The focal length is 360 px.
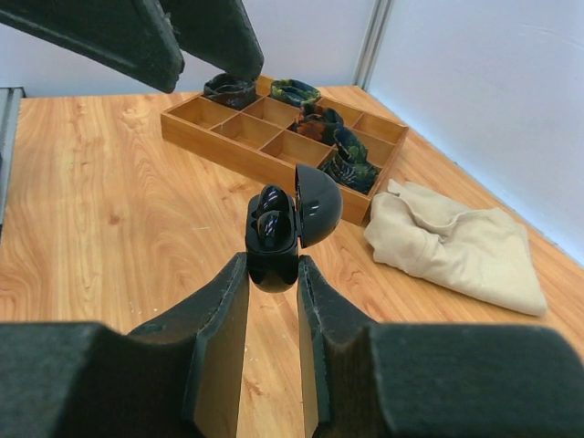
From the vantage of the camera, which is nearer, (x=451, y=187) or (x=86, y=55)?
(x=86, y=55)

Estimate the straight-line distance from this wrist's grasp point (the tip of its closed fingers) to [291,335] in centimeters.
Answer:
23.2

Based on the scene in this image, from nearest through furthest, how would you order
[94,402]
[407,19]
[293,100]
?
[94,402] < [293,100] < [407,19]

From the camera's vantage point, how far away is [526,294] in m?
0.42

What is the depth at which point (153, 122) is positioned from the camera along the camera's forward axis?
61.3 cm

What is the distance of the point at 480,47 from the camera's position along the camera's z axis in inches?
24.48

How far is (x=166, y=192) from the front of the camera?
48.6 centimetres

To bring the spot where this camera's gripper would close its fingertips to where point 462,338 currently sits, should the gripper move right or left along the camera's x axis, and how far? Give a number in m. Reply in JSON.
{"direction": "right", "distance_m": 0.023}

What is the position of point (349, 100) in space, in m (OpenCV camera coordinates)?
(0.137, -0.267, 0.816)

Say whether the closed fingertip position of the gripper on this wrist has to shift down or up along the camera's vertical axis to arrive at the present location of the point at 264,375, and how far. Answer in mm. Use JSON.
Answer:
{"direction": "down", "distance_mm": 126}

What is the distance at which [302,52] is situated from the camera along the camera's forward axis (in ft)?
2.63

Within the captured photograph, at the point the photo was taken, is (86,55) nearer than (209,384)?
No

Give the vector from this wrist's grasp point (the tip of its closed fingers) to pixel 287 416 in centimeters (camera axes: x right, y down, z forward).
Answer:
(0.5, 15.1, 15.2)

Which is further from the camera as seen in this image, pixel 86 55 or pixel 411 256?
pixel 411 256

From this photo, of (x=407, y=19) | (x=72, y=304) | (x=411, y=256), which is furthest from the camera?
(x=407, y=19)

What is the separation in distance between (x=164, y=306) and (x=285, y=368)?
0.445 feet

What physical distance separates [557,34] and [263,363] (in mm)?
610

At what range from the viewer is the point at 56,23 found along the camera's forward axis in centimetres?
11.0

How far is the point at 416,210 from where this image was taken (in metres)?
0.47

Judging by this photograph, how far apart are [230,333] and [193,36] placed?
14.7 cm

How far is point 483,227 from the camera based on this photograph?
0.48m

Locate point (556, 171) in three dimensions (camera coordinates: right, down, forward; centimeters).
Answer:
(41.5, -7.1, 54.6)

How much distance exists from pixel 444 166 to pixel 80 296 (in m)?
0.61

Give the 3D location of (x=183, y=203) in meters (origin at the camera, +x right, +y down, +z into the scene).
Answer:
(-0.141, -0.017, 0.474)

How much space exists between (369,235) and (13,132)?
0.54 meters

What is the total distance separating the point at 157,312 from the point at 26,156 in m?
0.33

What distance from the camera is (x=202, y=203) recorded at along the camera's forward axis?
48.2cm
